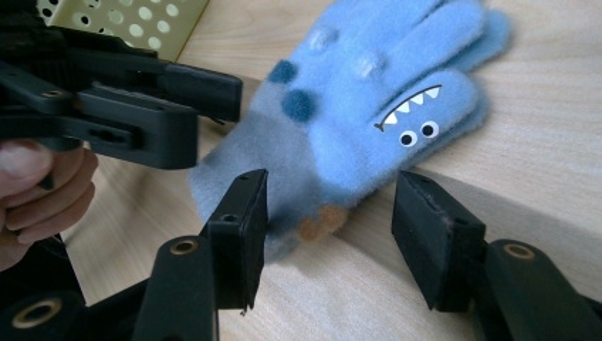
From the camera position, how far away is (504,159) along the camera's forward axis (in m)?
0.096

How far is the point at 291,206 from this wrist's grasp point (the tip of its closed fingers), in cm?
1.5

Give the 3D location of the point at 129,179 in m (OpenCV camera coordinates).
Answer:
(-0.139, 0.008, 0.250)

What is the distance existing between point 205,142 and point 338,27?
0.365ft

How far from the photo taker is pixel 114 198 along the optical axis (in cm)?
25.7

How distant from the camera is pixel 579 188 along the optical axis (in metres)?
0.084

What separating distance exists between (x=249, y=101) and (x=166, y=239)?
0.099 m

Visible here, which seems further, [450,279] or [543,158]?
[543,158]

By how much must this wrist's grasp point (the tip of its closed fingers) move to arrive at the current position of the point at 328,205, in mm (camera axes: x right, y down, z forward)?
(1, 6, 1)

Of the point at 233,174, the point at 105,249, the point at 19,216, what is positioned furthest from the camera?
the point at 105,249

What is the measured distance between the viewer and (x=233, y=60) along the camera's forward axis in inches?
8.36

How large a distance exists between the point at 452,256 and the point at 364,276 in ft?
0.166

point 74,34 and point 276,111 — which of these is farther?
point 74,34

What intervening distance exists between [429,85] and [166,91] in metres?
0.130

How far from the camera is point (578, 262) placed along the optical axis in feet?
0.260

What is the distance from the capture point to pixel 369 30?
12.5 centimetres

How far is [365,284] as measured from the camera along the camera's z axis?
0.110 m

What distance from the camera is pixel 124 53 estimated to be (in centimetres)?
17.2

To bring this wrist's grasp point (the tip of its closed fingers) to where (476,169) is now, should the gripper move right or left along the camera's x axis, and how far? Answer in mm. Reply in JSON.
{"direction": "right", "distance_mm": 49}

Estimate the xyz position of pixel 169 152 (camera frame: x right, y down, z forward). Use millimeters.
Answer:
(-48, -6, 112)

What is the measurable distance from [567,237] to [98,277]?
273mm

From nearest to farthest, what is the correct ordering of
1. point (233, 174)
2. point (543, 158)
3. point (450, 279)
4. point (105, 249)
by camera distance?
point (450, 279) < point (543, 158) < point (233, 174) < point (105, 249)

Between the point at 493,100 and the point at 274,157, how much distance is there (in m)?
0.084

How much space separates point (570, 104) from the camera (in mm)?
91

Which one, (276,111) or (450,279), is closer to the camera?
(450,279)

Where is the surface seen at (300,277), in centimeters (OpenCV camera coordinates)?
(0.0, 4.4, 12.8)

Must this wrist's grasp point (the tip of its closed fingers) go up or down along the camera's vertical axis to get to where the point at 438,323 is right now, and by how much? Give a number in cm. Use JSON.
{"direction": "down", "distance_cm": 4.0}
